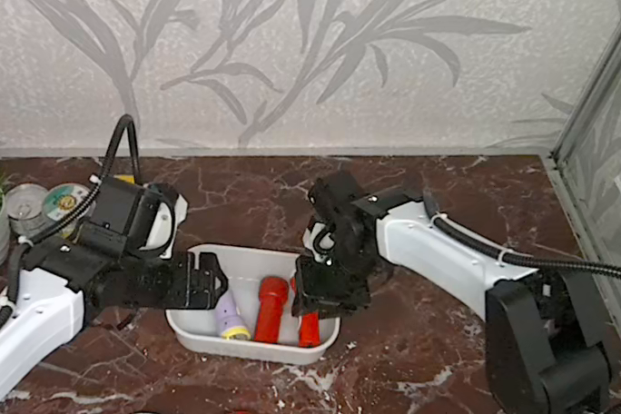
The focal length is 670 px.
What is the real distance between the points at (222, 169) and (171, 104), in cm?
14.8
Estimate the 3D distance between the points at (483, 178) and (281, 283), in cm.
46.8
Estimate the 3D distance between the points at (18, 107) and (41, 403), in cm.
53.8
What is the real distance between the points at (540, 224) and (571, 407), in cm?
62.9
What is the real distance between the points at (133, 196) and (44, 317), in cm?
16.1
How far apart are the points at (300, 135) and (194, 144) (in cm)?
19.9
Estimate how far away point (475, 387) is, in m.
0.946
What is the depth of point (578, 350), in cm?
57.2
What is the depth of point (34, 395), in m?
0.933
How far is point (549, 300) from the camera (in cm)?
60.4
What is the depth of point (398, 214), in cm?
72.5
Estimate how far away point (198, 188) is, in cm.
118.9
